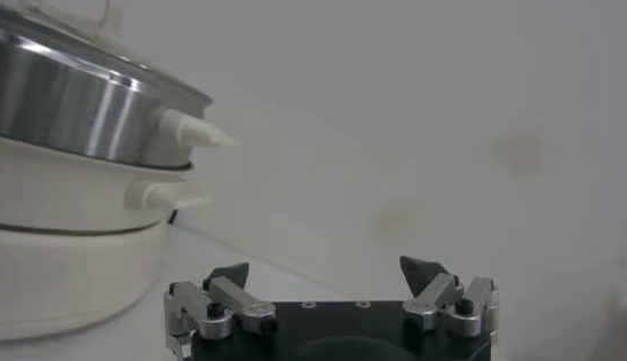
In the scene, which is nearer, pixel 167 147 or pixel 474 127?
pixel 167 147

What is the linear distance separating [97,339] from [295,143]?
410 millimetres

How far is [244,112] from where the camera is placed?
651mm

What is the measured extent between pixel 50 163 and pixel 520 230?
63.2 centimetres

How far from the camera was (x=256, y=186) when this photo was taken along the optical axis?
2.108ft

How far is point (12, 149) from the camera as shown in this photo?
0.750ft

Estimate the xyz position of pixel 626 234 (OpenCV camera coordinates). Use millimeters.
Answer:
(496, 85, 596)

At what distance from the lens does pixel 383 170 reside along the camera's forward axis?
623 millimetres

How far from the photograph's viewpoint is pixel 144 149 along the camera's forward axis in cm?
29.1

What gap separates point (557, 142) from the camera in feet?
1.963

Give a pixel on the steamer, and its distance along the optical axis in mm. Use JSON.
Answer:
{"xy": [45, 88], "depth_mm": 232}

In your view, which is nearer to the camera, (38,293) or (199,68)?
(38,293)

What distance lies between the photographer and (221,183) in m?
0.648

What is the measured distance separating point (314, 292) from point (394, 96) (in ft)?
1.110

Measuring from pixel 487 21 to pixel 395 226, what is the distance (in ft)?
1.179

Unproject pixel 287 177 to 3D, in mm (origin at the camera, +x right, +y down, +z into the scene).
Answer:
(-44, -6, 638)

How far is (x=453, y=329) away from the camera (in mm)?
149

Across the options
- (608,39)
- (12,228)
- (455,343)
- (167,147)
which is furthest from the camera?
(608,39)
